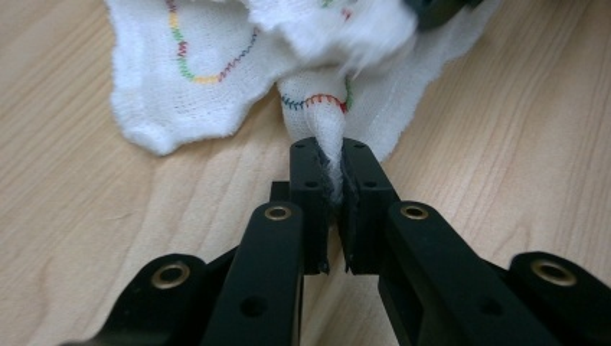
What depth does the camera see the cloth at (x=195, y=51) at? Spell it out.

One hundred thirty-eight millimetres.

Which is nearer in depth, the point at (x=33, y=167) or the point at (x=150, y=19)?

The point at (x=33, y=167).

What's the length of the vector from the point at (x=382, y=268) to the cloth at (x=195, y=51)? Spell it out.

One hundred nineteen millimetres.

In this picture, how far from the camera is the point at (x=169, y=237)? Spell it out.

One hundred nine millimetres.

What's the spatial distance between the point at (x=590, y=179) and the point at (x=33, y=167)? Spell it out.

Two hundred eleven millimetres.

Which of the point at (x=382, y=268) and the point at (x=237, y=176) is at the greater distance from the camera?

The point at (x=237, y=176).

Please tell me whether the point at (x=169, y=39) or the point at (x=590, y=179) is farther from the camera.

The point at (x=169, y=39).

